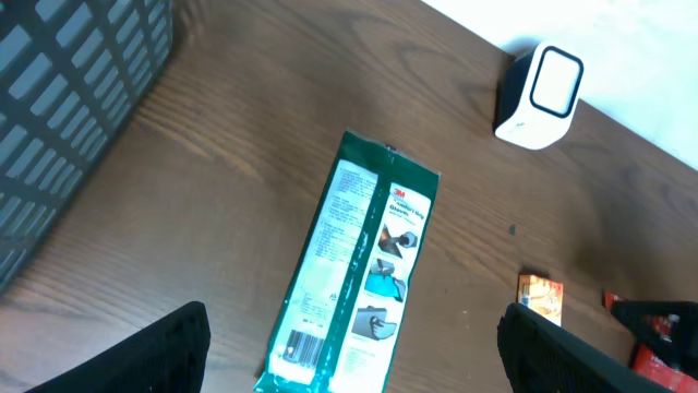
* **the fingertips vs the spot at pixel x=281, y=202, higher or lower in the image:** lower
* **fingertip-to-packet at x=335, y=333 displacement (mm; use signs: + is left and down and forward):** 16, 221, 201
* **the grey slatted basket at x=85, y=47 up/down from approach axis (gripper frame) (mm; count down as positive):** -60
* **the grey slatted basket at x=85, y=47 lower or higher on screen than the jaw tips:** higher
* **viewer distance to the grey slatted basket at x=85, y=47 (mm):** 208
